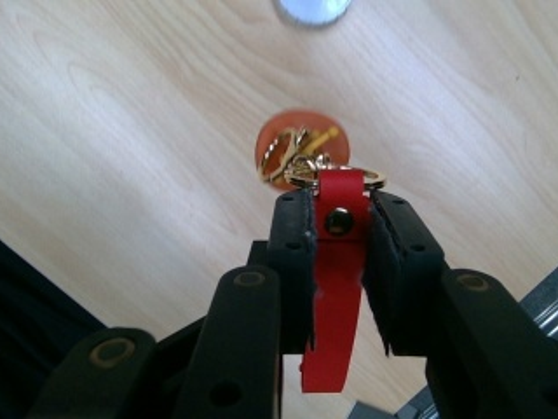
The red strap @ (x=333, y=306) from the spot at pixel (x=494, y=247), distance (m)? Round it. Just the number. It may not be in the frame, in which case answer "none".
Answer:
0.28
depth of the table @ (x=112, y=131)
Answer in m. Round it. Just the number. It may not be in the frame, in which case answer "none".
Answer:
0.30
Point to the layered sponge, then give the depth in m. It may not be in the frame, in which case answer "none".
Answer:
none
